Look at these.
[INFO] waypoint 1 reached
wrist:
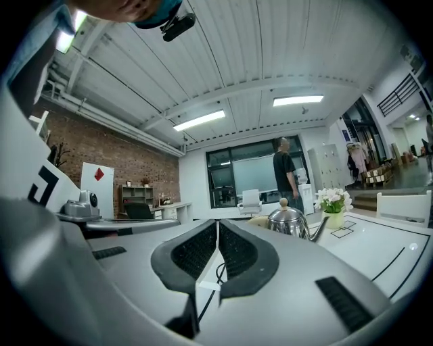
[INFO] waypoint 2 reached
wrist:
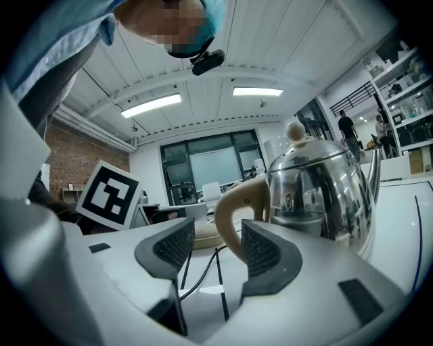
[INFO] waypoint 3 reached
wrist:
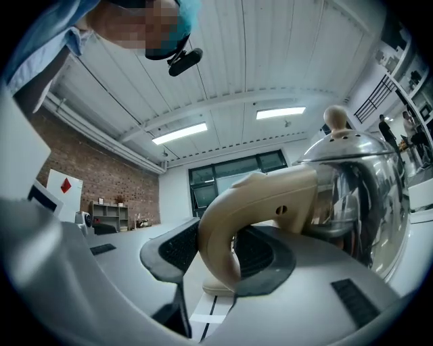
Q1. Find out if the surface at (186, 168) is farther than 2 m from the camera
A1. yes

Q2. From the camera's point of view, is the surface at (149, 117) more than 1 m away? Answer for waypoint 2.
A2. yes

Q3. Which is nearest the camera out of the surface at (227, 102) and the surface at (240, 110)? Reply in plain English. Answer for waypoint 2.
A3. Comparing how far the surface at (227, 102) and the surface at (240, 110) are from the camera, the nearer is the surface at (227, 102).

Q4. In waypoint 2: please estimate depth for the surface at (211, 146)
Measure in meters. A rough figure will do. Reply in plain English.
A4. From where the picture was taken, the surface at (211, 146) is about 3.6 m away.

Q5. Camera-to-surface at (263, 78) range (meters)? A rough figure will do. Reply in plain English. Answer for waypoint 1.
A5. Seen from the camera, the surface at (263, 78) lies at a depth of 1.4 m.

